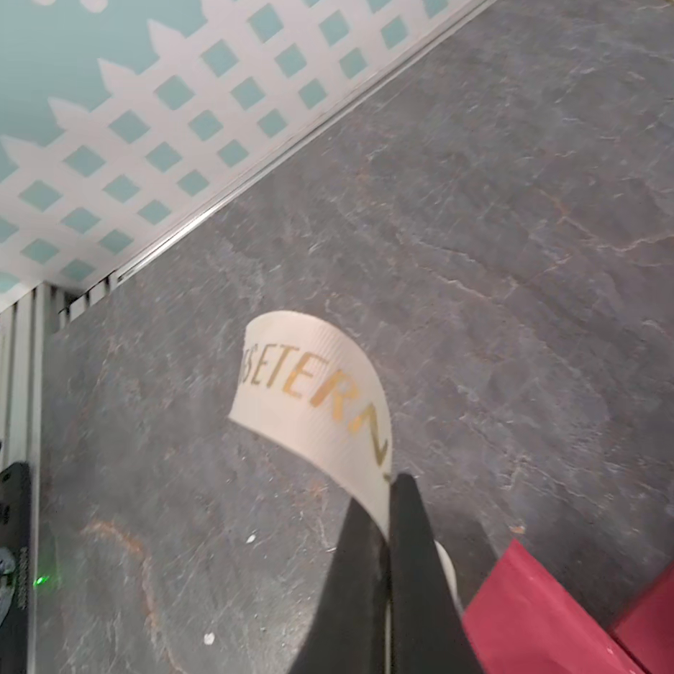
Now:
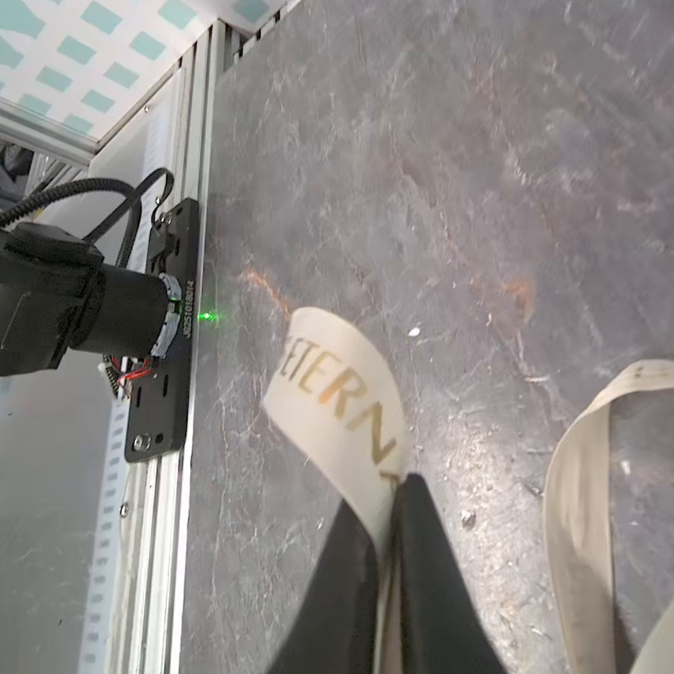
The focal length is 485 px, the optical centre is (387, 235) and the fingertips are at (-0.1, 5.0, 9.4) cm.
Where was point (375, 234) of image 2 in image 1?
[214, 468]
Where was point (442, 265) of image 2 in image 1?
[266, 482]
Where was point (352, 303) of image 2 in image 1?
[199, 529]
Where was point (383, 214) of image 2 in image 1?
[219, 450]
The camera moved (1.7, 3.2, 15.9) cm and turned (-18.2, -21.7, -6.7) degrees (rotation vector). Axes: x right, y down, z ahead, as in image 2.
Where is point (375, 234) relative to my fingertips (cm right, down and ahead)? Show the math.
Same point in image 1: (214, 468)
Lens distortion: small, but non-square pixels can throw off triangulation
Estimated depth ≈ 28.4 cm
Right of the camera = (x - centre x) × depth / focal length = (375 - 387) × 28.4 / 485 = -0.7 cm
Down from the camera = (y - centre y) × depth / focal length = (234 - 235) × 28.4 / 485 = -0.1 cm
From the fingertips = (right, down, depth) - fingertips = (-0.7, -0.1, 28.4) - (-0.1, 5.0, 9.4) = (-0.6, -5.1, 19.0) cm
Between the fingers? no
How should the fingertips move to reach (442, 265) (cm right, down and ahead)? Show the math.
Same point in image 1: (266, 482)
Lens distortion: small, but non-square pixels can throw off triangulation
Estimated depth ≈ 24.8 cm
Right of the camera = (x - centre x) × depth / focal length = (442 - 387) × 24.8 / 485 = 2.8 cm
Down from the camera = (y - centre y) × depth / focal length = (265 - 235) × 24.8 / 485 = 1.5 cm
From the fingertips = (right, down, depth) - fingertips = (2.8, 1.5, 24.8) - (-0.1, 5.0, 9.4) = (2.9, -3.5, 15.4) cm
Between the fingers? no
